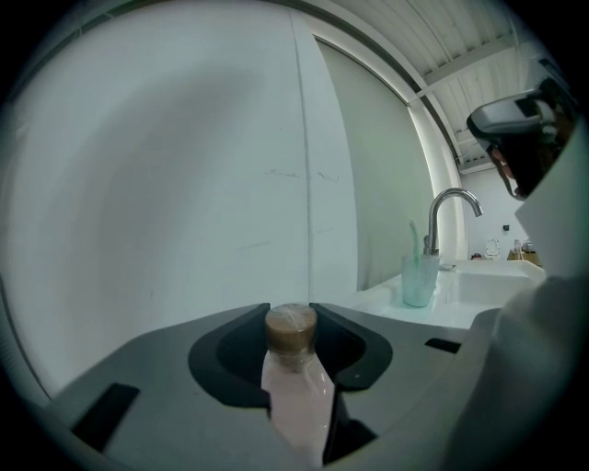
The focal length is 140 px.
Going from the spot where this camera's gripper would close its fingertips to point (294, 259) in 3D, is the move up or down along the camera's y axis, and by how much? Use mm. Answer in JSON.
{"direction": "up", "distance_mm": 21}

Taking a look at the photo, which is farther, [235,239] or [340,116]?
[340,116]

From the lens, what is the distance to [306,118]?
0.191 meters

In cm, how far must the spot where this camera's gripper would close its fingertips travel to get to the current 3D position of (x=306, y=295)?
8.2

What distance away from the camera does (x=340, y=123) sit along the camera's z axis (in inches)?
8.69

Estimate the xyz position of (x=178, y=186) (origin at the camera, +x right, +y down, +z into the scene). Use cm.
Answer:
(-13.1, -5.6, 12.5)

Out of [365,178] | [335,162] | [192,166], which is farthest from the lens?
[365,178]

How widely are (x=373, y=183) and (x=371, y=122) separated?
1.405 ft

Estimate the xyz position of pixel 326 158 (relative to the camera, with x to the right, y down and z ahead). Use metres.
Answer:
(0.051, -0.123, 0.201)

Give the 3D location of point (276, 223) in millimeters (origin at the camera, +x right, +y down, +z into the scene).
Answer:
(-22, -16, 170)

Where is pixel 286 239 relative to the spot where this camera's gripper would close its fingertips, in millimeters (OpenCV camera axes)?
(-18, -48, 66)

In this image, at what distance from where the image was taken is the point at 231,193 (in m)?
0.149

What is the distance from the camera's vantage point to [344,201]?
0.212 metres

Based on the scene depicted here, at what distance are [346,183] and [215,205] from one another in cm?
19.7

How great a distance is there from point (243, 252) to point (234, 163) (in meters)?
0.109

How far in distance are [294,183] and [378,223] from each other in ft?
1.635

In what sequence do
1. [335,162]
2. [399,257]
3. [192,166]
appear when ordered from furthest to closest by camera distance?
[399,257], [335,162], [192,166]

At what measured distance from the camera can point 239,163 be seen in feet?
0.500

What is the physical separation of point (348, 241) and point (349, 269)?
4.6 cm

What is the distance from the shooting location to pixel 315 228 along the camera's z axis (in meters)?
0.191

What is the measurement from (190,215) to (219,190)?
42 mm

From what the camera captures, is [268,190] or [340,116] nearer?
[268,190]

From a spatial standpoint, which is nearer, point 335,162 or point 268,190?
point 268,190

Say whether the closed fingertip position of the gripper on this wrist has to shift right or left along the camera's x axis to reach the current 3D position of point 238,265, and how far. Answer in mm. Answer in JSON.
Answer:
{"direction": "left", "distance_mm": 72}

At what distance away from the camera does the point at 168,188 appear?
0.395 ft

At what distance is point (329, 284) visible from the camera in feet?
0.657

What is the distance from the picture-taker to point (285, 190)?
6.88 inches
